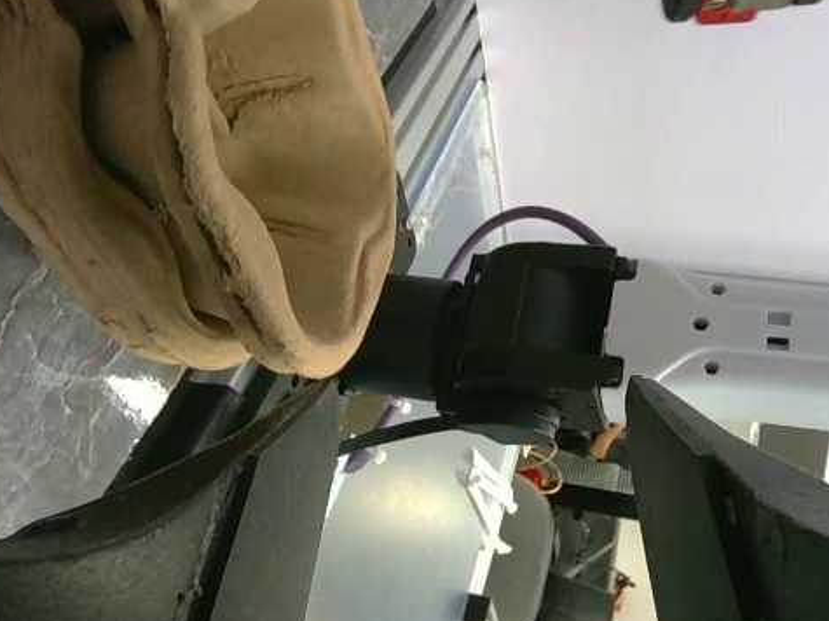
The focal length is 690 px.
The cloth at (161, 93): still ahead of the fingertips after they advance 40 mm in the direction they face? no
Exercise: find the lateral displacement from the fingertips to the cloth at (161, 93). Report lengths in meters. 0.055 m to the left
